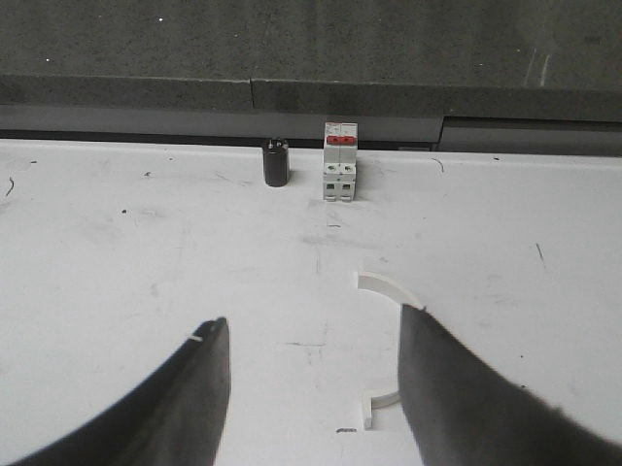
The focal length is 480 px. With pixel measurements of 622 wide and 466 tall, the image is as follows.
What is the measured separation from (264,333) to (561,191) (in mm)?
369

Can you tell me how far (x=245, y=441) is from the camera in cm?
35.8

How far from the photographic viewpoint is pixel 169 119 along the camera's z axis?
1.961 feet

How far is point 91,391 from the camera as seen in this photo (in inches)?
15.20

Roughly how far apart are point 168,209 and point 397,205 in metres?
0.253

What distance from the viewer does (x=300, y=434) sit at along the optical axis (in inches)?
14.19

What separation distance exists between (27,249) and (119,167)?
0.143m

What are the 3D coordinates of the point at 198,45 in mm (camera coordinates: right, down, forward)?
(-136, -219, 597)

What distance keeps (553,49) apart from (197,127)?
0.441 metres

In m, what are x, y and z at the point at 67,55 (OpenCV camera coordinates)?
(-0.289, -0.199, 0.580)

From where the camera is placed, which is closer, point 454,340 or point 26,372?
point 454,340

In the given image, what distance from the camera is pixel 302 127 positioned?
1.946ft

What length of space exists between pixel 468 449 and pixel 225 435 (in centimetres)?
32.6

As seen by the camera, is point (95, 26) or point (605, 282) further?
point (95, 26)

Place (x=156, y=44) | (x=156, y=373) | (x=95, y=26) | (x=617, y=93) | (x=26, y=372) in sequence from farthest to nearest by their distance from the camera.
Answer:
(x=95, y=26)
(x=156, y=44)
(x=617, y=93)
(x=26, y=372)
(x=156, y=373)

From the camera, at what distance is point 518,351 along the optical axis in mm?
406

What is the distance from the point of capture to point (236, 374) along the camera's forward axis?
39.5 cm

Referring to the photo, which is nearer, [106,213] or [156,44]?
[106,213]

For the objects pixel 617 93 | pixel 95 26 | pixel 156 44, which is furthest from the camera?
pixel 95 26

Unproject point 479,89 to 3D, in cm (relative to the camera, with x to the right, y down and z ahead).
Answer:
(18.5, -14.3, 52.0)

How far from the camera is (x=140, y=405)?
7.7cm

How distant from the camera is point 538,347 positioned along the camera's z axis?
408 mm

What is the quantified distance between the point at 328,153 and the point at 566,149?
30.2 cm
